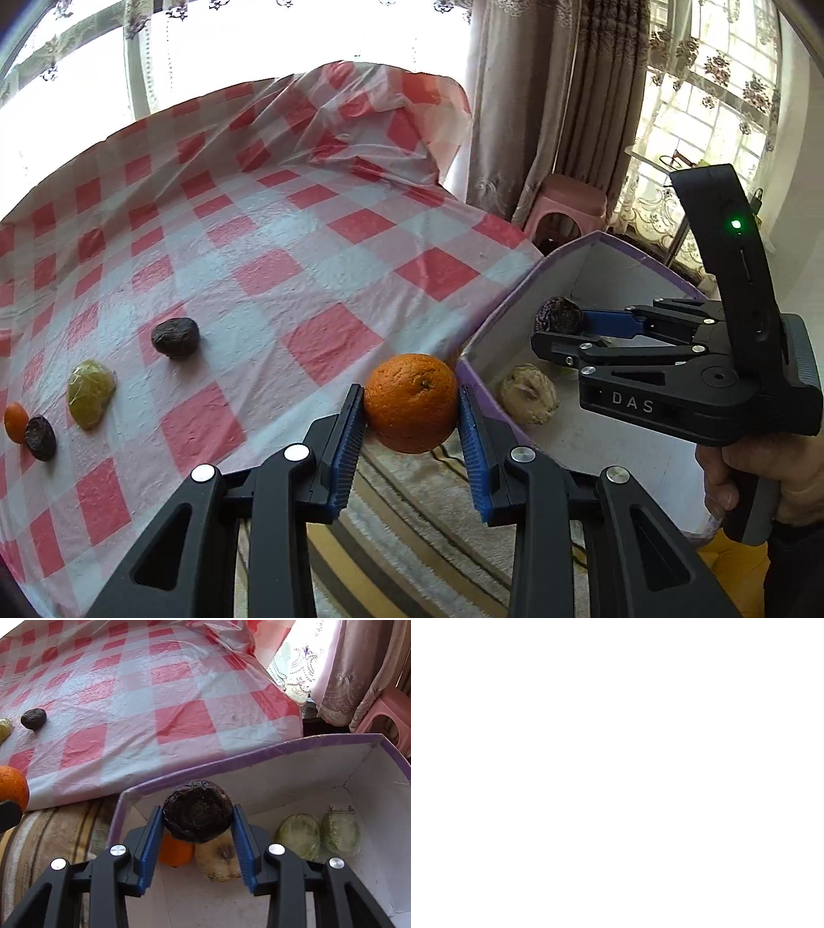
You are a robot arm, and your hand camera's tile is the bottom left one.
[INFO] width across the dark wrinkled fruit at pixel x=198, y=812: 3.8 centimetres
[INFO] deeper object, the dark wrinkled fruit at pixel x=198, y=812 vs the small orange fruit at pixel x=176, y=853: the small orange fruit
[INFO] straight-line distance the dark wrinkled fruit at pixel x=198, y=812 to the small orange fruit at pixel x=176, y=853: 11.6 centimetres
